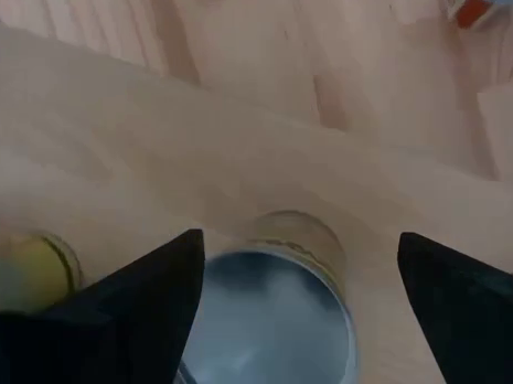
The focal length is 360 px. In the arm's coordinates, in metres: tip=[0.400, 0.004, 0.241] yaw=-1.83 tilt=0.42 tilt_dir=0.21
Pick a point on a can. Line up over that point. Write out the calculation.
Can: at (269, 319)
Going straight down, the gripper lands at: (329, 225)
Error right in the picture ≈ -0.013 m
Error up in the picture ≈ -0.022 m
Picture right, in the arm's axes = (cos(yaw), sin(yaw)) = (cos(-1.83), sin(-1.83)) = (-0.256, -0.967)
Picture up, in the arm's axes = (-sin(yaw), cos(yaw)) = (0.967, -0.256)
Move = error right × picture right + error up × picture up = -0.013 × (-0.256, -0.967) + (-0.022) × (0.967, -0.256) = (-0.018, 0.018) m
Target = tip + move = (0.400, 0.004) + (-0.018, 0.018) = (0.382, 0.022) m
Length of the move = √((-0.018)² + 0.018²) = 0.025 m
Lined up already (within 0.02 m)? 0.025 ≥ 0.02, so no
